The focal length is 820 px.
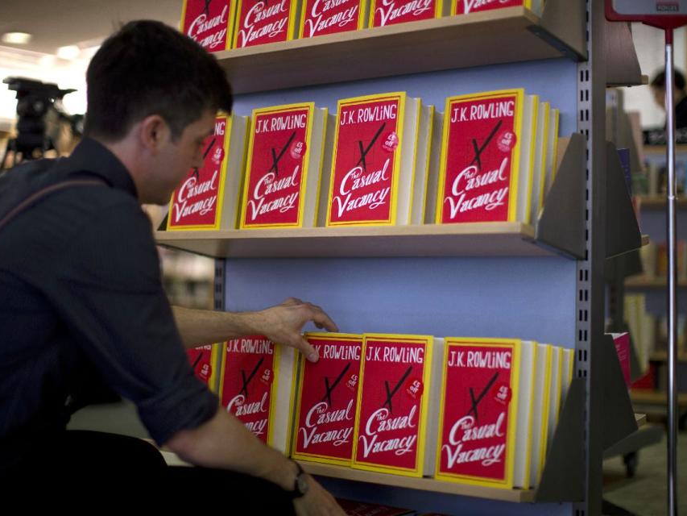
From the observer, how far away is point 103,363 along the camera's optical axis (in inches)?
49.0

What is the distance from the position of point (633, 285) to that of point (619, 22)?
3.59m

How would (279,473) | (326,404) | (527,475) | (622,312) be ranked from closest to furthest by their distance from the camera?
(279,473), (527,475), (326,404), (622,312)

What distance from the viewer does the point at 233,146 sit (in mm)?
2134

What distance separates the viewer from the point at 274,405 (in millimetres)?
2054

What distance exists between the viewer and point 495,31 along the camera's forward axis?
5.88ft

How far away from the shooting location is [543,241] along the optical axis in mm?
1680

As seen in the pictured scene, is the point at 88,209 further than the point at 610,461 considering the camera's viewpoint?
No

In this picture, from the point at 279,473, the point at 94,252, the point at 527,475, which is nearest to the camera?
the point at 94,252

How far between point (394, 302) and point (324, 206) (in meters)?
0.35

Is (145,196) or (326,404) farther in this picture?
(326,404)

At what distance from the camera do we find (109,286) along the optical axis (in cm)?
121

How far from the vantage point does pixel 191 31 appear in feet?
7.48

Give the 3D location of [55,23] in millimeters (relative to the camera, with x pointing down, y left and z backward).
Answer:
(-1958, 2413, -6839)

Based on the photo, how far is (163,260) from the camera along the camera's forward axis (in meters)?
7.54

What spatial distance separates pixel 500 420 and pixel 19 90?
10.3ft

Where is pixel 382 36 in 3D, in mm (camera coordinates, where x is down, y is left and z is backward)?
(-498, -89, -1845)

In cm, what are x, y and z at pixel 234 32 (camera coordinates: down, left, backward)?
(-59, 29, -216)

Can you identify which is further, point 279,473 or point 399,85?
point 399,85

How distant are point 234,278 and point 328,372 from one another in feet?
1.98

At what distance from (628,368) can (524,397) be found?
707 mm

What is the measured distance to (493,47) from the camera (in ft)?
6.29

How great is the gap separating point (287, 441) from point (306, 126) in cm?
78
